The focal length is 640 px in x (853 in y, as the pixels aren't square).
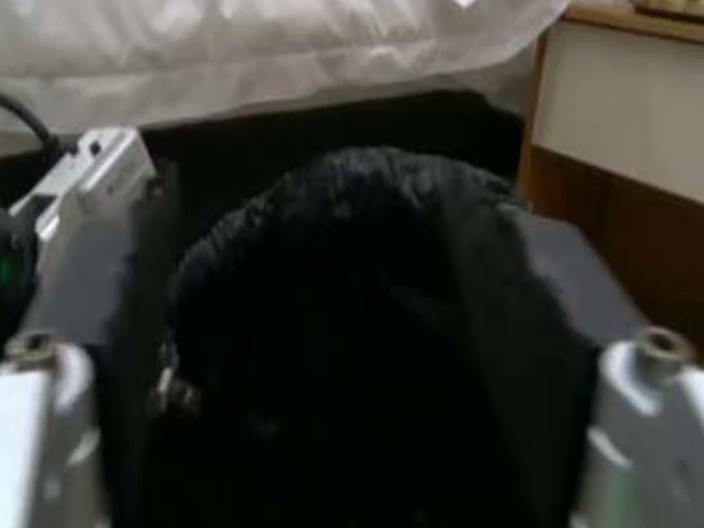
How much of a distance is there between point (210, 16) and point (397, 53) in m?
0.281

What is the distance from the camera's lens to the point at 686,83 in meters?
0.856

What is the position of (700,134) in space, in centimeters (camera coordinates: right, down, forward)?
(42.9, -12.3, 85.4)

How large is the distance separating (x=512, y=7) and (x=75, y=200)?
727mm

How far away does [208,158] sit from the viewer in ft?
2.609

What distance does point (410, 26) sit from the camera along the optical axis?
32.75 inches

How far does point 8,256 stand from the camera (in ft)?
0.840

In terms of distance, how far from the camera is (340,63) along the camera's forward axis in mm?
771

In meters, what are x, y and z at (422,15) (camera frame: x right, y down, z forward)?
(0.088, -0.245, 0.840)

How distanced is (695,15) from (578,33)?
0.458 feet

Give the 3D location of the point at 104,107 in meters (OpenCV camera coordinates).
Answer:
(-0.241, -0.114, 0.586)

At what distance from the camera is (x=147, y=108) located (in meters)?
0.619

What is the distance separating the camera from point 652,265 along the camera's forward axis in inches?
46.95

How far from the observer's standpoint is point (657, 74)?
2.880 feet

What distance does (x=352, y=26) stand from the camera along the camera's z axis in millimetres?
769
